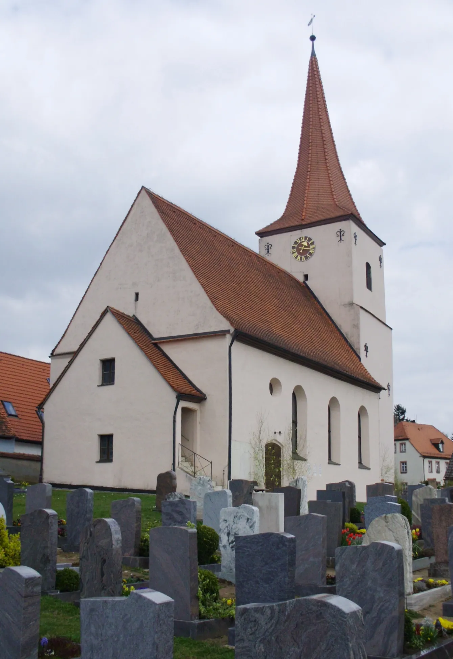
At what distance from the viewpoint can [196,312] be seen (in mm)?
22047

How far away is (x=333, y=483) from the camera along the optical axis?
60.5 ft

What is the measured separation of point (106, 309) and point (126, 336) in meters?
1.15

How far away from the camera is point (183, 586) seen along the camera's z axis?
8023 mm

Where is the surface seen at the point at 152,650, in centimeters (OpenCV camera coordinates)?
(-48, 206, 465)

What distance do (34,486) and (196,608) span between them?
22.0 feet

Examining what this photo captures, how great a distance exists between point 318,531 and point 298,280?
23383mm

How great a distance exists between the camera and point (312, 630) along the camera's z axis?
4.13m

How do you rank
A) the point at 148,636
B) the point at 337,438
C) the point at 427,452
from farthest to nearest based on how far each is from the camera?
the point at 427,452
the point at 337,438
the point at 148,636

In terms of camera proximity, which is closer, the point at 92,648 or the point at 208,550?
the point at 92,648

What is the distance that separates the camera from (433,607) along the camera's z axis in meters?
9.29

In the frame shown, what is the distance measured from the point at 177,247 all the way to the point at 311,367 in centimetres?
639

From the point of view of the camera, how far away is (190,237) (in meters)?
24.9

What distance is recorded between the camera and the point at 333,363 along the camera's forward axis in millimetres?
26922

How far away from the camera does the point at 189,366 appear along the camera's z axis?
21.9 m

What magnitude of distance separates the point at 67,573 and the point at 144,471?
1118 cm

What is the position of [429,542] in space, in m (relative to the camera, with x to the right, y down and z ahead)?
(3.77, 3.95, 13.41)

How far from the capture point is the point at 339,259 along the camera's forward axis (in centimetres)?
3175

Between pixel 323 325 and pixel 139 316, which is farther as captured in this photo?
pixel 323 325

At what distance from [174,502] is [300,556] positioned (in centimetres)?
279

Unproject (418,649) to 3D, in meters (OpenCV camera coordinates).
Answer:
(1.85, 3.08, 6.96)

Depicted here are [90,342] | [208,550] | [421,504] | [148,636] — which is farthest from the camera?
[90,342]

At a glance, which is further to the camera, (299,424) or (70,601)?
(299,424)
